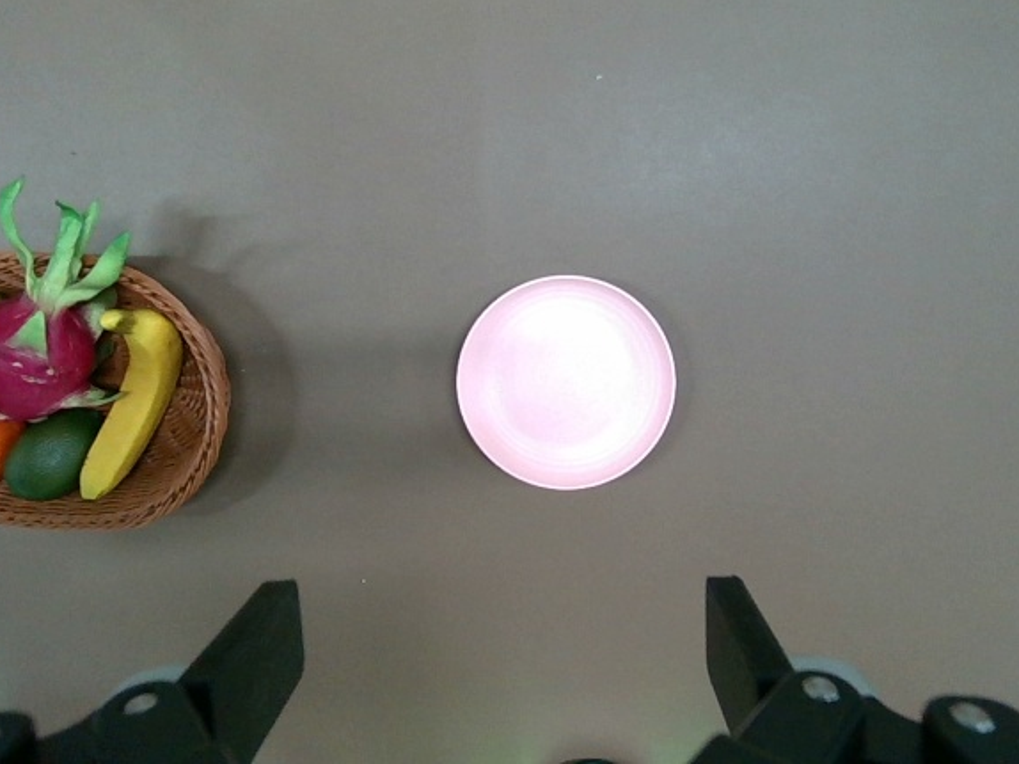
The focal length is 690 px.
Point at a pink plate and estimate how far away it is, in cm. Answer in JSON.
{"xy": [567, 365], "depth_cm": 62.8}
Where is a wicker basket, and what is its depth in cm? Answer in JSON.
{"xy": [176, 462], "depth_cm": 64.3}
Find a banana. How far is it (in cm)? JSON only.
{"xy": [151, 338], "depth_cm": 57.8}
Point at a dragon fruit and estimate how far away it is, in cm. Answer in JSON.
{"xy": [38, 336], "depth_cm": 53.2}
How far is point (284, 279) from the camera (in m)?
0.635
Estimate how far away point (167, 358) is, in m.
0.593
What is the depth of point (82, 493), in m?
0.600
